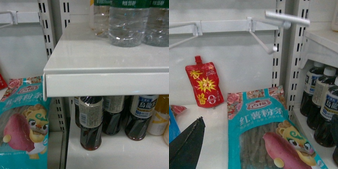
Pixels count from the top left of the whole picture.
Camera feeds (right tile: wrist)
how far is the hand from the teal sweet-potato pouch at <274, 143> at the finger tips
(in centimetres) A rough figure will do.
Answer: 25 centimetres
